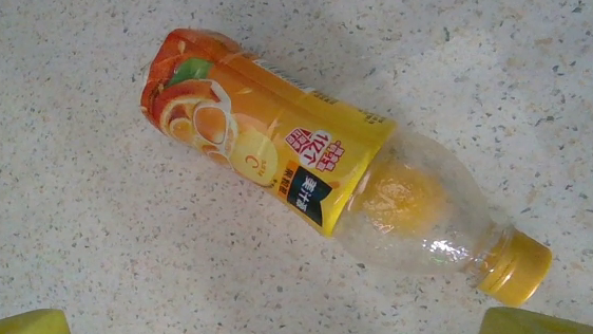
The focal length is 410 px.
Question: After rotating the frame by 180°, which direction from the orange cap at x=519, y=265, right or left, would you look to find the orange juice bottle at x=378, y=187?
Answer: Right

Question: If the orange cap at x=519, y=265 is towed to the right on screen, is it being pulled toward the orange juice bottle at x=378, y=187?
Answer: No

